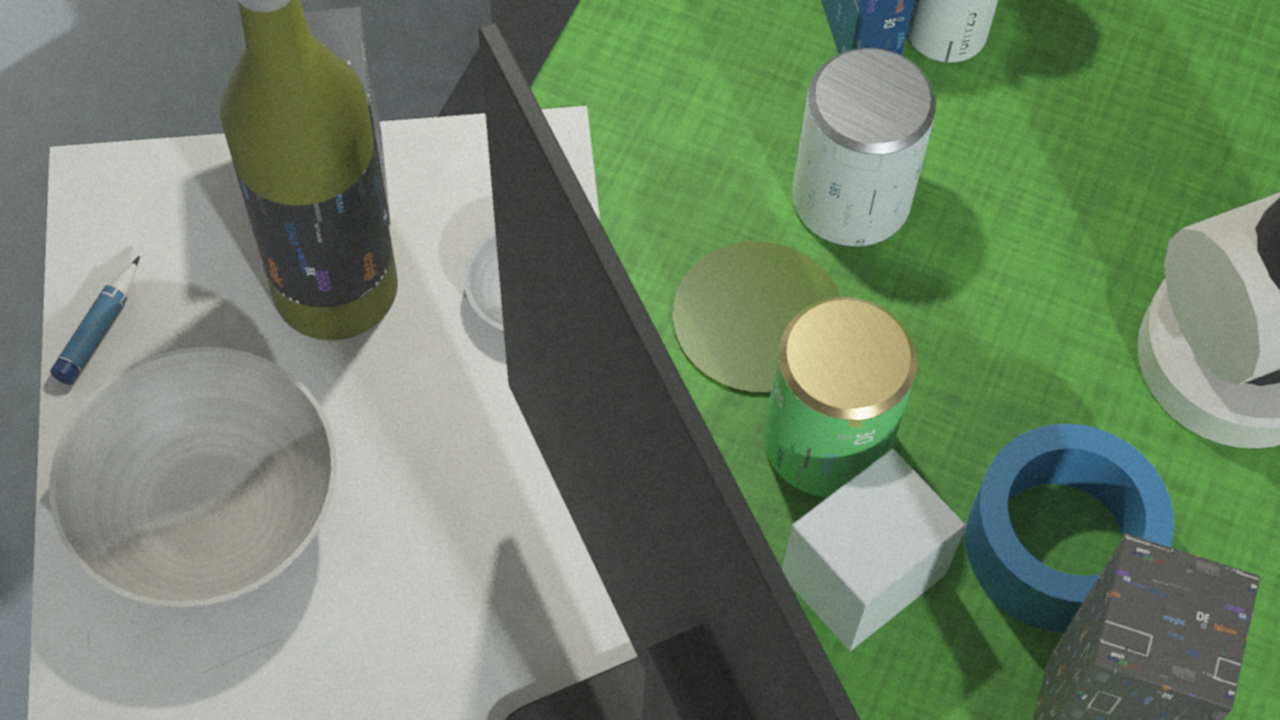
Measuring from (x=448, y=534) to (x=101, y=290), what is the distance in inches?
10.23

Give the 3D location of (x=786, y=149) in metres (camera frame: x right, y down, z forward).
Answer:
(0.093, -0.133, 1.244)

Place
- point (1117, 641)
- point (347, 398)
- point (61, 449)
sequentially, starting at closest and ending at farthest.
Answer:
point (1117, 641) → point (61, 449) → point (347, 398)

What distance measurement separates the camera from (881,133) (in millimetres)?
1119

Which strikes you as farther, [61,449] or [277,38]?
[61,449]

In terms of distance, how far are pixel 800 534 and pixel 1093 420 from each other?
222 mm

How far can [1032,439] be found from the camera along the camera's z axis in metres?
1.099

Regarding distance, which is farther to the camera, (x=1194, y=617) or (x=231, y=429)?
(x=231, y=429)

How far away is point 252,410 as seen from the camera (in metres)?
1.128

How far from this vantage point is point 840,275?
1.202 meters

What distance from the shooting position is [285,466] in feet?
3.680

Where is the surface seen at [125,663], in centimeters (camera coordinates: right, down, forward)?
(-28.1, 16.6, 107.6)

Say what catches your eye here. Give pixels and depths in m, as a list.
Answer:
- bowl (193, 477): 1.124 m

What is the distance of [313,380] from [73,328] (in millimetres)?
149

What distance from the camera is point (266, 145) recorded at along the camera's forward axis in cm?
100.0

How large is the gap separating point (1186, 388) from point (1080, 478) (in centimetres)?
8.1

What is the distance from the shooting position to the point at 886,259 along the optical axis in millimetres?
1208

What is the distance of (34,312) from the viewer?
1518 millimetres
